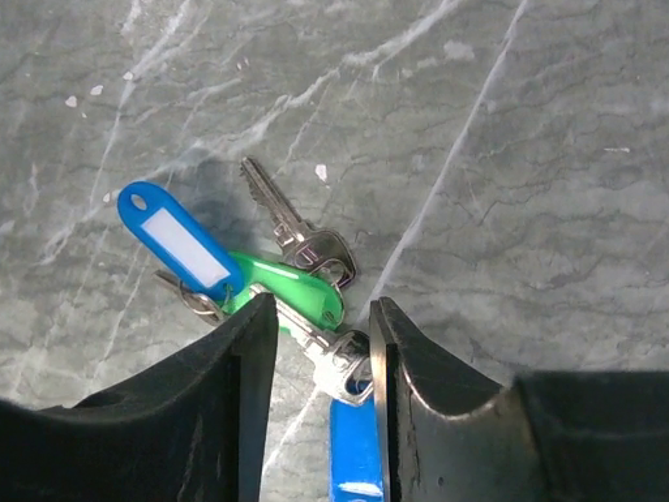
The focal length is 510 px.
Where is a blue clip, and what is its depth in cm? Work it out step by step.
Position in the image: (151, 211)
Endpoints: (125, 187), (227, 290)
Span in the image = sqrt((227 - 125)**2 + (290 - 187)**2) = 145 px
Real span ~ 4.5 cm
Distance = focal length * real span / span in the image = 510 * 4.5 / 145 = 15.8 cm
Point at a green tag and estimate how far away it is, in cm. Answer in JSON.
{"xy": [304, 292], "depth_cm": 16.7}
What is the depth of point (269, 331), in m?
0.14
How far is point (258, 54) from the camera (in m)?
0.16
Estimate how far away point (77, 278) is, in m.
0.19
